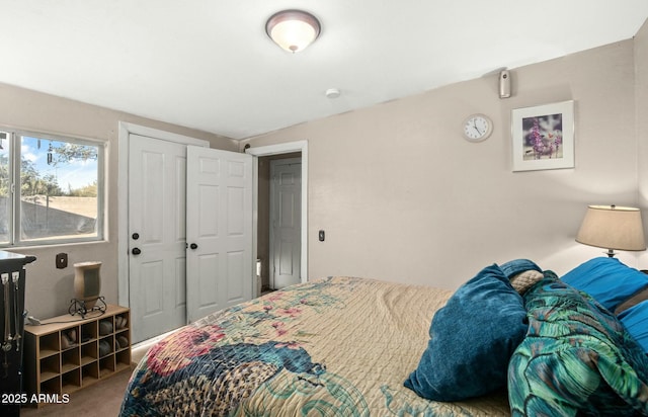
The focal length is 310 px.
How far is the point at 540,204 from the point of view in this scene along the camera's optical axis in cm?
236

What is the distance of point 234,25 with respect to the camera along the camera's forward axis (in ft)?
5.79

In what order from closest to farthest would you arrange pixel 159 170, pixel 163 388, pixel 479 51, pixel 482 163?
1. pixel 163 388
2. pixel 479 51
3. pixel 482 163
4. pixel 159 170

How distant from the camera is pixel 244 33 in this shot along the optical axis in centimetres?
184

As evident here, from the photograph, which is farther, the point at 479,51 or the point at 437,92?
the point at 437,92

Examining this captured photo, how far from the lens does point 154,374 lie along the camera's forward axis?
3.88 feet

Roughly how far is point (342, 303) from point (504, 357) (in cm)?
105

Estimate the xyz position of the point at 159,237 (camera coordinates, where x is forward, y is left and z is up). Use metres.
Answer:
(3.08, 1.62, -0.28)

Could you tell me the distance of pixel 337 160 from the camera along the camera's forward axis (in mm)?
3283

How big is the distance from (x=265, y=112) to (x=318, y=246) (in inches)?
58.8

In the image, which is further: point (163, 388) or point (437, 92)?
point (437, 92)

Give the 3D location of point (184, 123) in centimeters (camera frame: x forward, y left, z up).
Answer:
(323, 144, 88)

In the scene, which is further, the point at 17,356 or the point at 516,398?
the point at 17,356

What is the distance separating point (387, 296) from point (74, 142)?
2.73 metres

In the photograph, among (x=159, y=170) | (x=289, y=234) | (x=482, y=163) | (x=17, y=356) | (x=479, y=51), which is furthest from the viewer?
(x=289, y=234)

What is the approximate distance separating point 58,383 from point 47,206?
50.1 inches

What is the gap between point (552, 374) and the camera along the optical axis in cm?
67

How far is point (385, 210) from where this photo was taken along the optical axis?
3014mm

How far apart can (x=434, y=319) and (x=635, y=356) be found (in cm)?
51

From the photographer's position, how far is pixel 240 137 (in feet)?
12.6

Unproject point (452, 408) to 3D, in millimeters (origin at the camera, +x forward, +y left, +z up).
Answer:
(870, -357, -558)

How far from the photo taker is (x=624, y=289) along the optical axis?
1.19 m

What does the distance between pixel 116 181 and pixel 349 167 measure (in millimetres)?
2146
